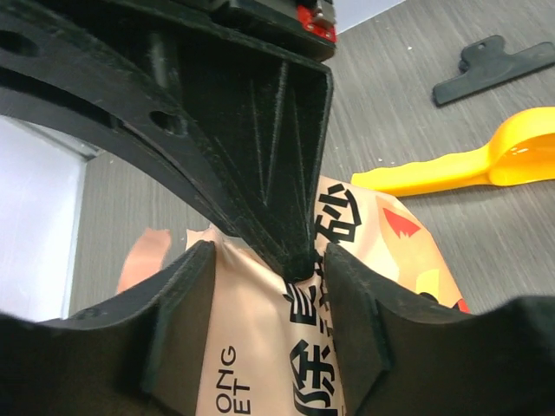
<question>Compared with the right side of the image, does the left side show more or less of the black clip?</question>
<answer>less</answer>
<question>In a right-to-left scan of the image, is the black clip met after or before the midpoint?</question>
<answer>before</answer>
